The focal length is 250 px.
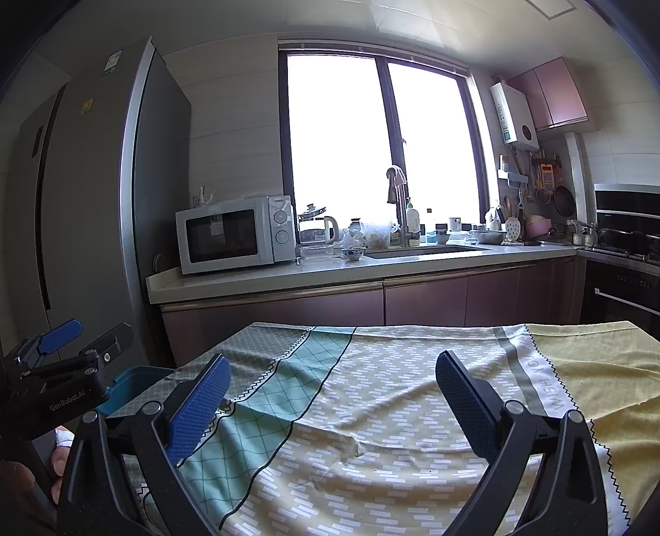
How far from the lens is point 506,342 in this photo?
1.140 feet

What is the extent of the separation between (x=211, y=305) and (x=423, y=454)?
2.226ft

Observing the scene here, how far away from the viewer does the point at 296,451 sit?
0.207 m

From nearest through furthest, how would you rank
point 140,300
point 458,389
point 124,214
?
point 458,389
point 124,214
point 140,300

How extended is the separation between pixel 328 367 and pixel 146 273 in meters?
0.693

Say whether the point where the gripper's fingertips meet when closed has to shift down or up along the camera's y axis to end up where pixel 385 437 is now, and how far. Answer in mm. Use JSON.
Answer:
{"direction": "down", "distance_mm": 114}

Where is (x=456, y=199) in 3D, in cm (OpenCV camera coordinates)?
(85.2, -59.2, 151.6)

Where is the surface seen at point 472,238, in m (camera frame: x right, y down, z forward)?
(0.828, -0.282, 1.314)

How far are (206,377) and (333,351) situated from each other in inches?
13.67

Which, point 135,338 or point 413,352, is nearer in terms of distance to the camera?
point 413,352

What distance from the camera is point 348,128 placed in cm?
130.1

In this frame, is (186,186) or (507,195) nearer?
(186,186)

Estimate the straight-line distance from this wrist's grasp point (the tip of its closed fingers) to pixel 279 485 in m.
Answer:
0.144

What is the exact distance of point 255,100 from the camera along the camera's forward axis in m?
1.060

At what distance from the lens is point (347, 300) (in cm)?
75.4

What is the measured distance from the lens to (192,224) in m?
0.827

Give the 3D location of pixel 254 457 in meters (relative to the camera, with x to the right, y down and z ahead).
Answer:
(-0.074, 0.164, 0.196)

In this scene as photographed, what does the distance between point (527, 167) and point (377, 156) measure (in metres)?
1.267

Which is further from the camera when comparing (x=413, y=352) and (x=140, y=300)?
(x=140, y=300)

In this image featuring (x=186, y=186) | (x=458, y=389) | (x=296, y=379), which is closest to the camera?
(x=458, y=389)

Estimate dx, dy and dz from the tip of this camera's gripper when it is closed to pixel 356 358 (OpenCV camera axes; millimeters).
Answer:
(37, 77, 258)

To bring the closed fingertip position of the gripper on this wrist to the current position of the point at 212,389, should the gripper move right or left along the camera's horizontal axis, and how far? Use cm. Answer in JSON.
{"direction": "left", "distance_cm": 4.8}

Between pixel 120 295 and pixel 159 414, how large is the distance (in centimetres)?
75.4

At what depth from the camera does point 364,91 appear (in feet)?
4.129

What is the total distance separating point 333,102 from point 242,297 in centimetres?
130.1

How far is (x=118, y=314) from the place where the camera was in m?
0.560

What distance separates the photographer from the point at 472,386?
0.072 m
